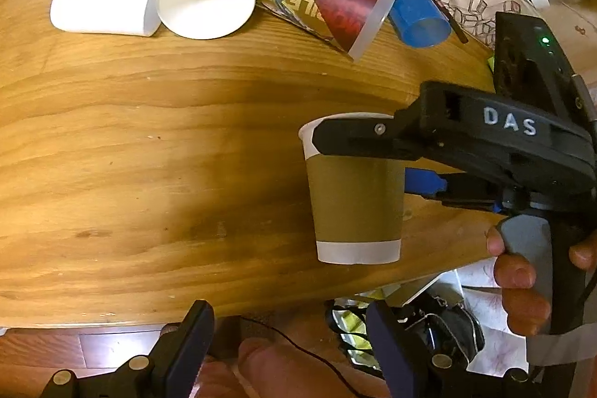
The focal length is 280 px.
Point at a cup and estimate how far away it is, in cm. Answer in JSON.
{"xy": [356, 195], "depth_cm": 14.4}
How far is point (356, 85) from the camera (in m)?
0.231
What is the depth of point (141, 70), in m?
0.165
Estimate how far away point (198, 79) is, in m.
0.180
